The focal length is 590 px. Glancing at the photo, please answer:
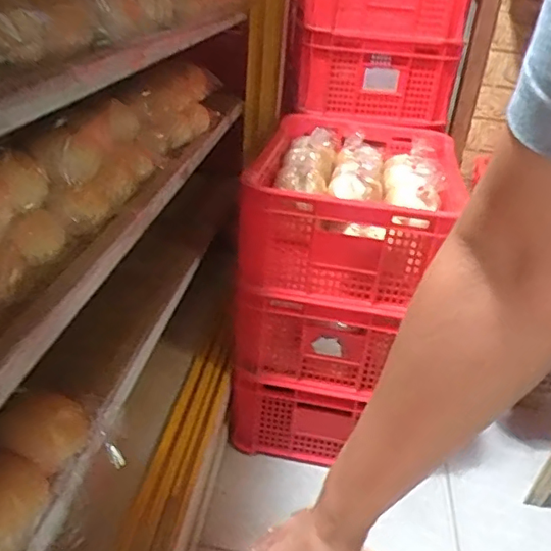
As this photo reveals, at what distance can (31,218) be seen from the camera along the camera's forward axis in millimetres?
530

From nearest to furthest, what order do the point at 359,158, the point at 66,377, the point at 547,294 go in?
the point at 547,294 < the point at 66,377 < the point at 359,158

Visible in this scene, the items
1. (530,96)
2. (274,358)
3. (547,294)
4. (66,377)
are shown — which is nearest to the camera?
(530,96)

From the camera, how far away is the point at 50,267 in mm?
537

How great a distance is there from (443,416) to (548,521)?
0.857m

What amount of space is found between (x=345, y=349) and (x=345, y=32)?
69.0 cm

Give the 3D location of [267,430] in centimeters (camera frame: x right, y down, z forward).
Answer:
(-1.4, 28.6, 108.4)

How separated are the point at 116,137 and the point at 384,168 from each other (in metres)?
0.602

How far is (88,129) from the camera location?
0.628m

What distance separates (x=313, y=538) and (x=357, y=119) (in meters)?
1.015

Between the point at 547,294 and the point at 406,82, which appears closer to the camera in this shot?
the point at 547,294

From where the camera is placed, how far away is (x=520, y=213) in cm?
27.7

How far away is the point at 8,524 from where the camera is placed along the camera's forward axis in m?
0.488

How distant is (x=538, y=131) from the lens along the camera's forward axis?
0.250m

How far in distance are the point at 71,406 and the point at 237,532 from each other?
0.489 meters

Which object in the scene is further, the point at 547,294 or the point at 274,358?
the point at 274,358

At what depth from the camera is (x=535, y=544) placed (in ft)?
3.215

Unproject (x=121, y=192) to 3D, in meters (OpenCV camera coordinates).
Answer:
(-0.180, -0.097, 0.685)

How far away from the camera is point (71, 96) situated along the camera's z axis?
1.527ft

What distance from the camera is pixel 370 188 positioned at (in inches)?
41.62

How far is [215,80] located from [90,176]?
1.514 feet

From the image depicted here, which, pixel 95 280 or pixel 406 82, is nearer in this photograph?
pixel 95 280

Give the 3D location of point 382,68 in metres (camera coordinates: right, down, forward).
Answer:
(0.231, -0.447, 1.267)
